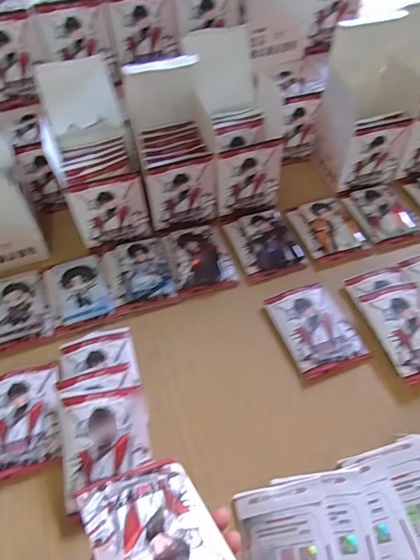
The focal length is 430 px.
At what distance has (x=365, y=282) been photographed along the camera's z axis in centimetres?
49.1

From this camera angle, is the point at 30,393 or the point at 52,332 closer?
the point at 30,393

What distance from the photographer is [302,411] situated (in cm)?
41.5

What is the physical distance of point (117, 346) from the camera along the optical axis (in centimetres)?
45.2

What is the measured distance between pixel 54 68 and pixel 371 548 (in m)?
0.554

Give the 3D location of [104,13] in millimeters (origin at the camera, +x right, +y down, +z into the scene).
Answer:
(-131, -329, 533)

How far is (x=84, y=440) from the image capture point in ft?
1.235

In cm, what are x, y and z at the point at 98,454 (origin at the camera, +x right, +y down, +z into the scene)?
(-9.6, 15.0, 37.1)

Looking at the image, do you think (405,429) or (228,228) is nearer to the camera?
(405,429)

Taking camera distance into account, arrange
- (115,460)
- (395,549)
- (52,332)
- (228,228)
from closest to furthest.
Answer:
1. (395,549)
2. (115,460)
3. (52,332)
4. (228,228)

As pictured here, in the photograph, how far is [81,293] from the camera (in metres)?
0.489

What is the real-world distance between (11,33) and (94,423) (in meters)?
0.450

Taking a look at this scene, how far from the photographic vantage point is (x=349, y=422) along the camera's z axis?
1.338 feet

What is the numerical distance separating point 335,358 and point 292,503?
14.8 cm

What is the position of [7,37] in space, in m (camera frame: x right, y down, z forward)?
(-0.237, -0.284, 0.505)

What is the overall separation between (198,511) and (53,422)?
0.190 metres

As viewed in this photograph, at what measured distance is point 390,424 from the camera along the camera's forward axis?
1.327ft

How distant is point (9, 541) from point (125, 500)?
0.490 ft

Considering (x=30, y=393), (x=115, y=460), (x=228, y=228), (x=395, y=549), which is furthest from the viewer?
(x=228, y=228)

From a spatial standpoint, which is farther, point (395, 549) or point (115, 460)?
point (115, 460)

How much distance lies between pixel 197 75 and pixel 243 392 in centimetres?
38.3

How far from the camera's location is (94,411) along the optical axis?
1.264ft

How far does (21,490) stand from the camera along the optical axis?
0.374 meters
